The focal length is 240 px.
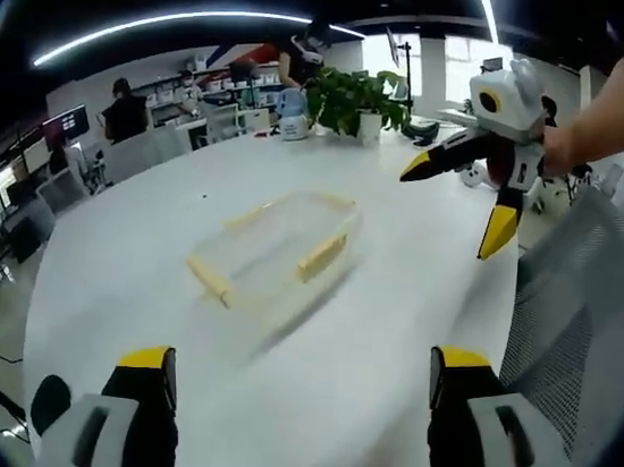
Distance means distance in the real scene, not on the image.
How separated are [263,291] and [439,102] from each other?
6064 mm

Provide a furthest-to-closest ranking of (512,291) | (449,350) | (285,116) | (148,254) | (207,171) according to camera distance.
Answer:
(285,116)
(207,171)
(148,254)
(512,291)
(449,350)

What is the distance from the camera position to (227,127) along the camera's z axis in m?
2.747

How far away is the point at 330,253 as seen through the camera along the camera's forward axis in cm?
21.9

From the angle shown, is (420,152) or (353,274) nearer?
(353,274)

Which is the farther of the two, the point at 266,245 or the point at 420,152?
the point at 420,152

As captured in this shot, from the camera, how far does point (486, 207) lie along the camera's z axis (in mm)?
404

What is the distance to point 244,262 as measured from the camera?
0.312m

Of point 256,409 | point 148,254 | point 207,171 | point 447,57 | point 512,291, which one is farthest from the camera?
point 447,57

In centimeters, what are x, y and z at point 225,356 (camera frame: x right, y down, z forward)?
(-8.3, 11.6, 19.6)

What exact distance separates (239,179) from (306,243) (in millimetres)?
330

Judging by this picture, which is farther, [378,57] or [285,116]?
[378,57]

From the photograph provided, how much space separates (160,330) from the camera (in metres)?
0.217

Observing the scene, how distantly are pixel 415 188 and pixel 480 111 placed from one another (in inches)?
11.52

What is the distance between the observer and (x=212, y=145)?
103.1cm

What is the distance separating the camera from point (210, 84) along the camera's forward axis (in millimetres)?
4560

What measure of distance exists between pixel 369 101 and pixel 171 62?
231.55 inches

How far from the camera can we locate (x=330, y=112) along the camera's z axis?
2.549 ft

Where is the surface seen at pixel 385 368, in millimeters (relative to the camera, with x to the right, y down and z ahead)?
(64, 118, 179)

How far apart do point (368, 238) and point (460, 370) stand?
269 millimetres

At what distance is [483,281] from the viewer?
24.7 centimetres

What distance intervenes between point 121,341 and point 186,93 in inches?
235.17

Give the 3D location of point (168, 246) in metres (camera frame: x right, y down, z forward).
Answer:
(-0.242, 0.021, 0.354)
